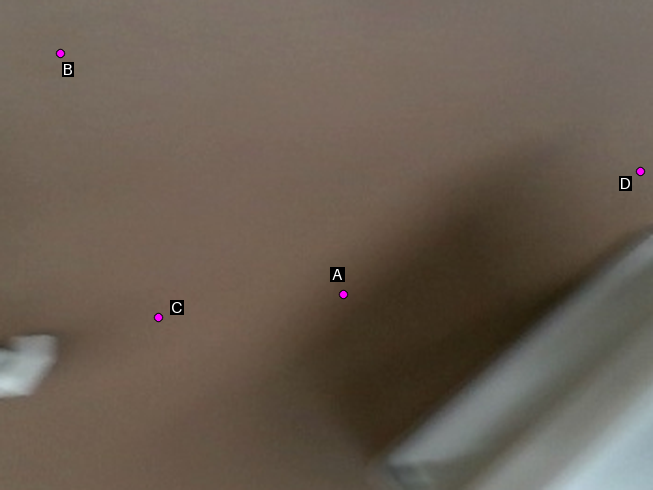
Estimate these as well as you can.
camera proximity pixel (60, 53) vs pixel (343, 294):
pixel (60, 53)
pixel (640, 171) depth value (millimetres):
514
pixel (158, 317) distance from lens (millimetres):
403
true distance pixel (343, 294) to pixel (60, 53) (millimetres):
208
